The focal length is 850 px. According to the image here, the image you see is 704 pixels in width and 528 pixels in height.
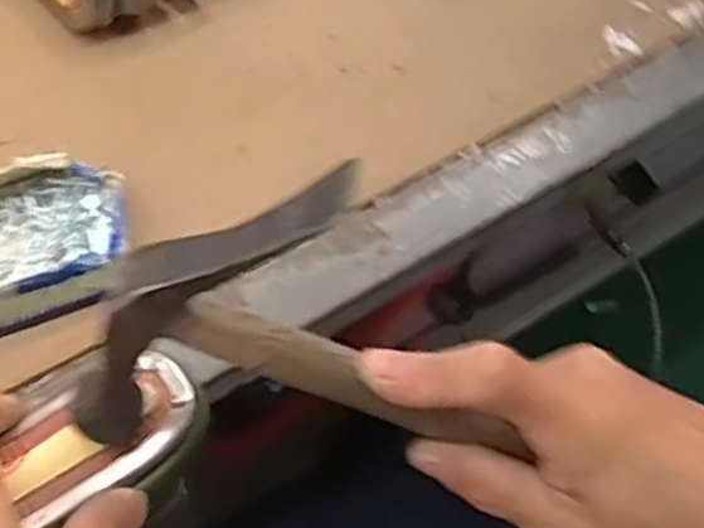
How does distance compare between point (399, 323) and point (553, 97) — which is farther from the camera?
point (399, 323)

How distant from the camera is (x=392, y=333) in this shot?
0.855 meters

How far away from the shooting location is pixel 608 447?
0.281 meters

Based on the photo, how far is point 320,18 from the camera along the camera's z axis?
0.510m

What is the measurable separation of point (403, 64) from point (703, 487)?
29.7 centimetres

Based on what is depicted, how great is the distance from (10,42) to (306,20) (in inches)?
6.88

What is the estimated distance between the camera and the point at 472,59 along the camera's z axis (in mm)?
511

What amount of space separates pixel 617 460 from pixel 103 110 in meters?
0.320

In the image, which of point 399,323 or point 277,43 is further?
point 399,323

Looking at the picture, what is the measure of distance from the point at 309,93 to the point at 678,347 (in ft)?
3.233

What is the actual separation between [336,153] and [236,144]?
0.057 meters

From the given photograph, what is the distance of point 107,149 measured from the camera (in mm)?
451

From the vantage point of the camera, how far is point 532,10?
526 millimetres

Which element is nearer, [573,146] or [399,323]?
[573,146]

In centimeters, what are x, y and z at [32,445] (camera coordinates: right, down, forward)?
(-12.4, 7.0, 32.3)

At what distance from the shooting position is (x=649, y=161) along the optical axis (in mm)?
1033

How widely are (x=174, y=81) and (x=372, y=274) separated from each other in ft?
0.526

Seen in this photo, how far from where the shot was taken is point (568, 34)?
1.704 feet

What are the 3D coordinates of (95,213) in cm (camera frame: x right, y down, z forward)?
(-13.3, -2.6, 42.6)

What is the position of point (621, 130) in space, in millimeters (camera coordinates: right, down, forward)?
(151, -77, 492)

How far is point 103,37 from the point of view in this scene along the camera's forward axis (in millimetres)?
481
